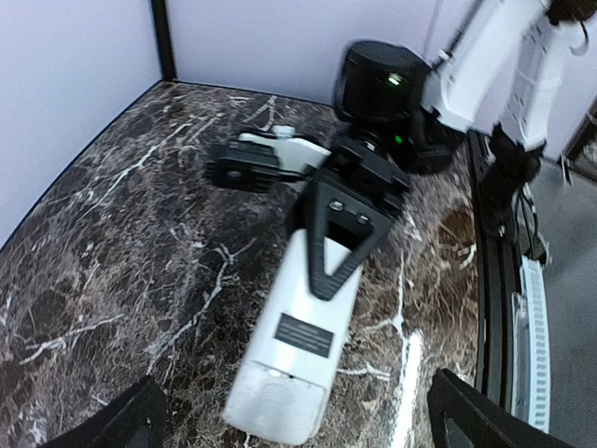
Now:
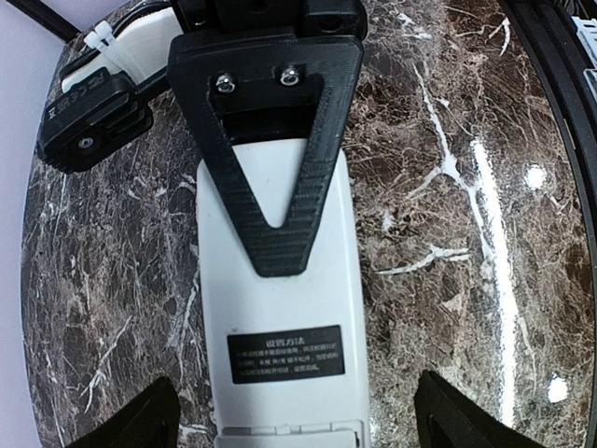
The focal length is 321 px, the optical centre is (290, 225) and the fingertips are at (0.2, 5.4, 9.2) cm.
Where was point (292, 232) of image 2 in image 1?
[333, 281]
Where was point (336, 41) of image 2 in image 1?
[386, 216]
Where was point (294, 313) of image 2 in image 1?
[316, 318]
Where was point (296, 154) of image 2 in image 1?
[344, 253]
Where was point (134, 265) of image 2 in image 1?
[148, 281]
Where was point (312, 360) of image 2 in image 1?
[316, 344]
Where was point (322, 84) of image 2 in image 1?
[371, 230]
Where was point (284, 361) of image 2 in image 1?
[302, 338]
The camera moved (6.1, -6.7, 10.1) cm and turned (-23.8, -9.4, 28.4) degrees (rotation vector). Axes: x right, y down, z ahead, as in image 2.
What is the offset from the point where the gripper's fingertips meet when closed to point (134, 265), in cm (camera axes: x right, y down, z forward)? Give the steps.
Same point in image 1: (148, 281)
Lens distortion: too large to triangulate
Depth by eye ≈ 30.1 cm
Right of the camera ≈ -16.0 cm
Down from the camera ≈ 4.1 cm
From the fingertips = (right, down, depth) − fingertips = (-16.0, 4.1, 30.1) − (0.2, 5.4, 9.2) = (-16.2, -1.3, 20.9) cm
If I closed now, would that point be between the fingertips? no
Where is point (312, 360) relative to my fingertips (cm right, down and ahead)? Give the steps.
Same point in image 1: (316, 344)
Lens distortion: small
With the camera's turn undone = (316, 344) rotated by (23.8, 9.4, -28.4) degrees = (387, 173)
Shift in y = 173 − 360 = -187 px
Pixels from centre = 173 − 225 = -52 px
Depth = (focal length × move down − pixels from centre × move ahead) ÷ shift = (321 × (-6.7) − (-52) × 10.1) ÷ (-187) = (-2150.7 − (-525.2)) ÷ (-187) = -1625.5 ÷ (-187) = 8.7 cm
Right of the camera ≈ 0.6 cm
Down from the camera ≈ 3.9 cm
From the fingertips = (right, down, depth) − fingertips = (0.6, 3.9, 8.7) − (0.2, 5.4, 9.2) = (0.4, -1.5, -0.5) cm
If I closed now, would that point be between the fingertips? maybe
